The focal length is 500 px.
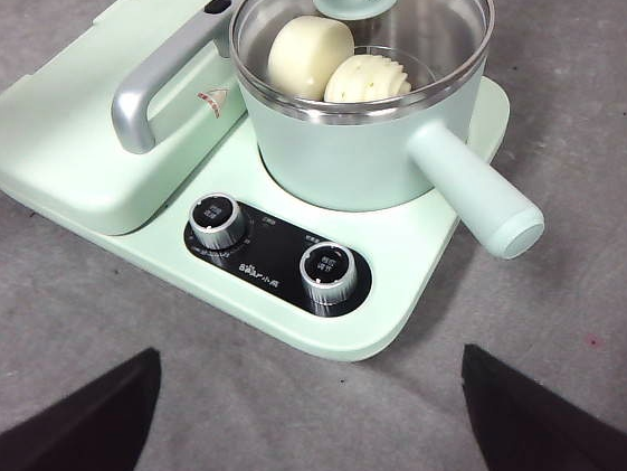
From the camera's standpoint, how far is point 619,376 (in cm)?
31.1

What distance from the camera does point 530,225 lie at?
0.240 m

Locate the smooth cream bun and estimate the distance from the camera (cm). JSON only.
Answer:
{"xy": [310, 57], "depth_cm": 32.2}

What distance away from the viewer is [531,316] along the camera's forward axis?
0.339 meters

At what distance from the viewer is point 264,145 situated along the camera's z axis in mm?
332

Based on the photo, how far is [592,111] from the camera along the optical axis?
43.5 centimetres

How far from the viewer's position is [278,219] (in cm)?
33.8

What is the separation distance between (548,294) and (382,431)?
147mm

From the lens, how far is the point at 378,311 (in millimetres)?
294

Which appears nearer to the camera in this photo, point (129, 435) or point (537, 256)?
point (129, 435)

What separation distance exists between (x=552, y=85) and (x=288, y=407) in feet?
1.188

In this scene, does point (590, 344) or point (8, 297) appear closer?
point (590, 344)

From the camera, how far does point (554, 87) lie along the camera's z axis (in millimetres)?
455

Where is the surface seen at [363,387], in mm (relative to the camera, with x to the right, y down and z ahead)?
(32, 98, 324)

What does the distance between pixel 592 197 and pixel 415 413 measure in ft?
0.712

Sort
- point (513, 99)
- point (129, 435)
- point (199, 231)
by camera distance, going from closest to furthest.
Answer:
point (129, 435) → point (199, 231) → point (513, 99)

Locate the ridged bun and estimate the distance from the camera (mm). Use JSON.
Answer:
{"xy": [368, 78], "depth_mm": 308}

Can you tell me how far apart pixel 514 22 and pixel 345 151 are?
335mm

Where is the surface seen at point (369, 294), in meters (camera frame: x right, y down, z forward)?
(0.033, 0.035, 0.300)
